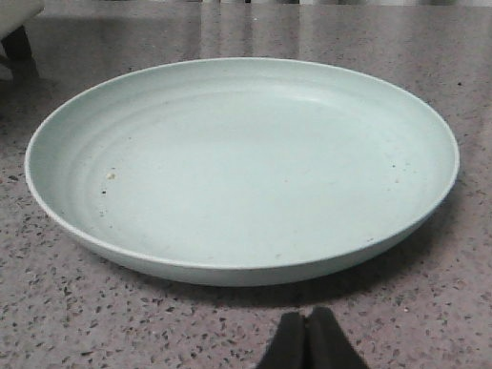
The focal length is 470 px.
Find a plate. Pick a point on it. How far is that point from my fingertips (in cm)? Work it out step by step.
Where the fingertips would meet: pixel (311, 345), depth: about 11.7 cm
Plate: pixel (238, 163), depth: about 25.4 cm
Ahead = object depth - fingertip depth = 25.4 - 11.7 = 13.7 cm
Right of the fingertips: about -3.9 cm
Down from the fingertips: about -6.2 cm
Straight-line distance = sqrt(ahead^2 + right^2 + down^2) = sqrt(13.7^2 + (-3.9)^2 + (-6.2)^2) = 15.5 cm
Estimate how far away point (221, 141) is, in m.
0.271
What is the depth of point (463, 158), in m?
0.273
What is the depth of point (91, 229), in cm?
20.1
